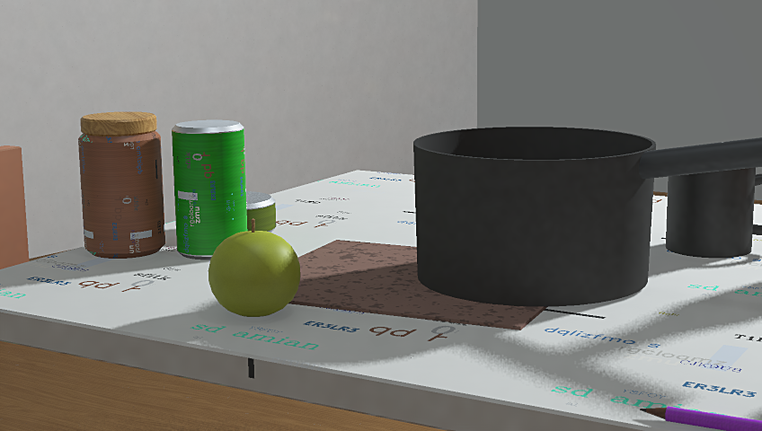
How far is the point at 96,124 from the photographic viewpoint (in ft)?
3.648

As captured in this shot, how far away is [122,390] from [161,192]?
76.51 inches

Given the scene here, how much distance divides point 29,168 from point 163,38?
0.764m

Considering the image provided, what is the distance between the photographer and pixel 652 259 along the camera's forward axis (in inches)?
43.82

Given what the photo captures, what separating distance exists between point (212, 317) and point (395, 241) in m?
0.297

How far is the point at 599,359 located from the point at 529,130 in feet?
1.102

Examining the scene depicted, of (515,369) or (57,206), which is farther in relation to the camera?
(57,206)

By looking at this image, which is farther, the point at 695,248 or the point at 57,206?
the point at 57,206

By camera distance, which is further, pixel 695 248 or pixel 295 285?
pixel 695 248

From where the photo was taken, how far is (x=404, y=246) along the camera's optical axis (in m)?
1.161

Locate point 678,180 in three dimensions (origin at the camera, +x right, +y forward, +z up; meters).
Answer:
(0.271, 1.120, 0.032)

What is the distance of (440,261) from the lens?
3.233ft

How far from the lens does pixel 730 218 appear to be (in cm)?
110.7

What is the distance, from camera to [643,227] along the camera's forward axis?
98.4 cm

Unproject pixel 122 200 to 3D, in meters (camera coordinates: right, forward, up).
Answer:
(-0.236, 1.121, 0.014)

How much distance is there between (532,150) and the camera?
1.121m

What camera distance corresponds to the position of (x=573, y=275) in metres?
0.948
